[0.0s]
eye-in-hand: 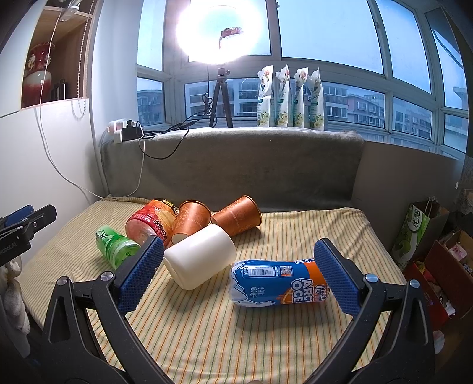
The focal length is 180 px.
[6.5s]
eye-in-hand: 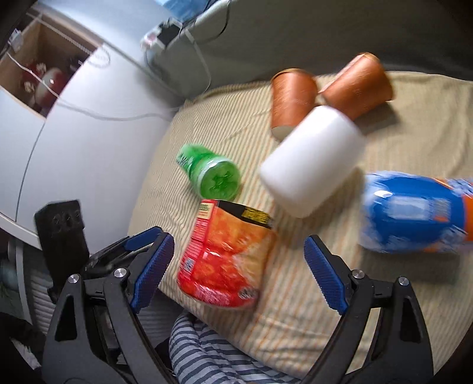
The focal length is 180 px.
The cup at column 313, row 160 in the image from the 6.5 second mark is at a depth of 13.3 cm.
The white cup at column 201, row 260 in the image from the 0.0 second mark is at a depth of 22.7 cm.
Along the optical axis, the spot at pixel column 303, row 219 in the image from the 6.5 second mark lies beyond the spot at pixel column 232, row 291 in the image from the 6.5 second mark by 4.2 cm.
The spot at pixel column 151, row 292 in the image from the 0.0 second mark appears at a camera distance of 22.3 cm.
